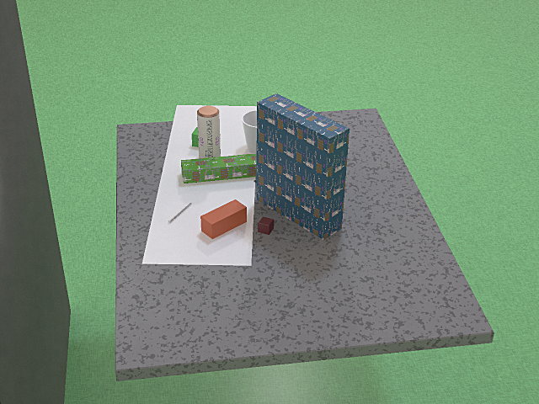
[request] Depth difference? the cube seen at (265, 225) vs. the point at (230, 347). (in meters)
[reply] Seen from the camera, the cube seen at (265, 225) lies further off than the point at (230, 347) by about 0.26 metres.
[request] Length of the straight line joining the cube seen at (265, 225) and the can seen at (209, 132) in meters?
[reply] The direct distance between the cube seen at (265, 225) and the can seen at (209, 132) works out to 0.32 metres.
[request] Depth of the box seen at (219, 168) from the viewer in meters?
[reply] The camera sees the box seen at (219, 168) at a depth of 1.91 metres.
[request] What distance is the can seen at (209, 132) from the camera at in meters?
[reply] The depth of the can seen at (209, 132) is 1.93 metres.
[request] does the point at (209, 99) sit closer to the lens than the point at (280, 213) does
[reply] no
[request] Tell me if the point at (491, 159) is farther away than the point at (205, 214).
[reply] yes
